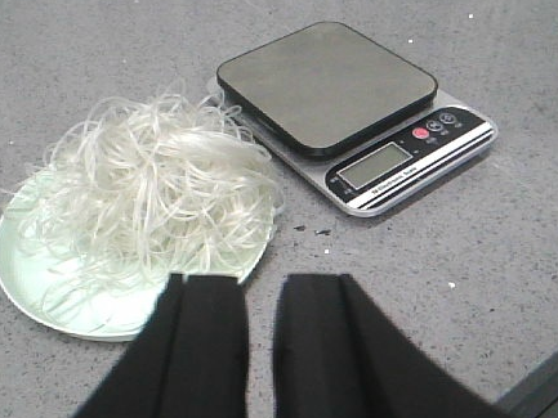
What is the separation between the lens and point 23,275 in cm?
40.0

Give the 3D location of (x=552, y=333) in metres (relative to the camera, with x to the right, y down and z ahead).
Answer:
(0.157, 0.072, 0.376)

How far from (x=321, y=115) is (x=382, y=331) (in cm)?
38.5

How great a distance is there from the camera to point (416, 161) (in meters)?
0.451

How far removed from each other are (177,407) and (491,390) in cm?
31.0

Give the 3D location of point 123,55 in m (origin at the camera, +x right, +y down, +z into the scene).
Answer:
(-0.152, -0.150, 0.606)

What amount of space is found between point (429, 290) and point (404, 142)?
0.119 meters

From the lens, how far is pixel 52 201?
0.417 metres

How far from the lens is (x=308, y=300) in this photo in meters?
0.108

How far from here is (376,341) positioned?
0.092 m

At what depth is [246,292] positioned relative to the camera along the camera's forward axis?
1.314 ft

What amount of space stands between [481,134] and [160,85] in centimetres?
28.1

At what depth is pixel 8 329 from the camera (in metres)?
0.388

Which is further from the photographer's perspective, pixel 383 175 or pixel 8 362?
pixel 383 175

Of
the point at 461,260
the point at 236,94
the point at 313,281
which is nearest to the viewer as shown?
the point at 313,281

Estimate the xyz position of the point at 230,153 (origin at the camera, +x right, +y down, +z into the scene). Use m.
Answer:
(-0.030, -0.034, 0.386)

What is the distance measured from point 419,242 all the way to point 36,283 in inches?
9.76

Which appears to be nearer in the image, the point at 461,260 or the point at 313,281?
the point at 313,281

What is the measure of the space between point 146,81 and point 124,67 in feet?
0.114

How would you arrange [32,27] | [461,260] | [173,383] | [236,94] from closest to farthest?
[173,383] < [461,260] < [236,94] < [32,27]

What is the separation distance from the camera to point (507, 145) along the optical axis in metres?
0.492

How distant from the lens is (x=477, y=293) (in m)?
0.397
